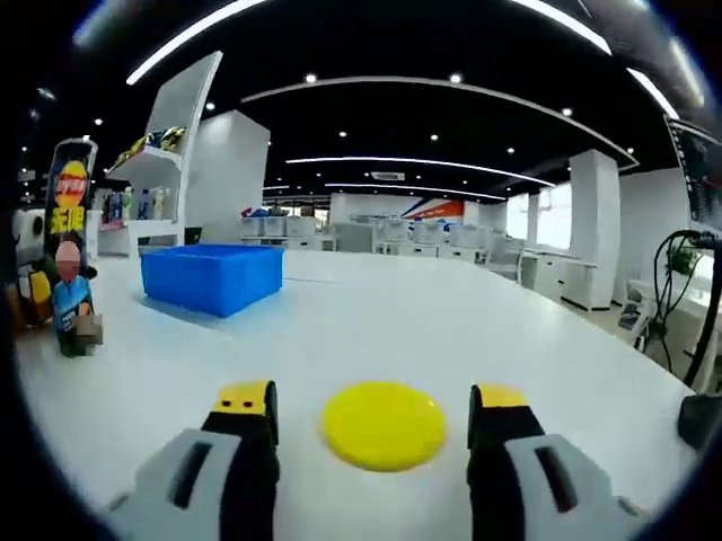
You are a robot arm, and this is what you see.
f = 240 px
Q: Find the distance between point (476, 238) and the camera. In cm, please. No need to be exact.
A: Approximately 237 cm
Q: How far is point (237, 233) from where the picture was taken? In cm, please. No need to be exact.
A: Approximately 261 cm
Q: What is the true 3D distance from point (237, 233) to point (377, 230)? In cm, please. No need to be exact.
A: Approximately 175 cm
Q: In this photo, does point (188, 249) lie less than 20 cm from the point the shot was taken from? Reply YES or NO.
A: NO
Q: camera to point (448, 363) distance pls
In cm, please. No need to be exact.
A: Approximately 19 cm
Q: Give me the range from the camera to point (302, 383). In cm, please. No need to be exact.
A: Approximately 15 cm
